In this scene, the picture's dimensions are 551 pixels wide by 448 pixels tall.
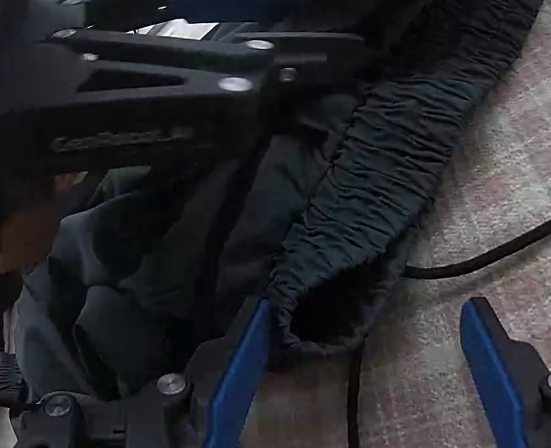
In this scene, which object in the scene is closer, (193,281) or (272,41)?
(272,41)

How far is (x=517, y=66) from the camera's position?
146 mm

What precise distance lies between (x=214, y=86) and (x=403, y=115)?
9.3 cm

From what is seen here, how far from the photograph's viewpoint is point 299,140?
0.175 metres

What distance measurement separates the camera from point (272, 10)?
18.2 cm

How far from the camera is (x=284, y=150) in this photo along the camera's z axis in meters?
0.175

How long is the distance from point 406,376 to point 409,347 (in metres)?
0.011

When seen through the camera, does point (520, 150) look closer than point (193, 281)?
Yes

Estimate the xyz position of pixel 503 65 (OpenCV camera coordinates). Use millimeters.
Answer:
(98, -70, 149)

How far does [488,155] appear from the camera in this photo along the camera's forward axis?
0.474ft

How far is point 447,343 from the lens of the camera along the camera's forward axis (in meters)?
0.132

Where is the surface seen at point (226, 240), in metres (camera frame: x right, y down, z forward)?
(-0.022, 0.008, 0.179)

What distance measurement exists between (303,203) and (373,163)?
3.4cm

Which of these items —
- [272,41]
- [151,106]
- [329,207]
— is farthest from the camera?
[329,207]

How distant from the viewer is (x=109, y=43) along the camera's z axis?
0.325 ft

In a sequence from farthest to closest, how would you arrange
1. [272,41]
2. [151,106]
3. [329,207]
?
1. [329,207]
2. [272,41]
3. [151,106]

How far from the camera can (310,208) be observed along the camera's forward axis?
0.167 m

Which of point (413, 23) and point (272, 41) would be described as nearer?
point (272, 41)

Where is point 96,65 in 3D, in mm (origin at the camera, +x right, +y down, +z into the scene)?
(-46, -38, 89)

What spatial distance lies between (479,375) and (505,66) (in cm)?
13.3

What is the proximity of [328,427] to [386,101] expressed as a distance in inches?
5.54

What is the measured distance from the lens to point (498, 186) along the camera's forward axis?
5.42 inches

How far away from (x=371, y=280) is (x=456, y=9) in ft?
0.426
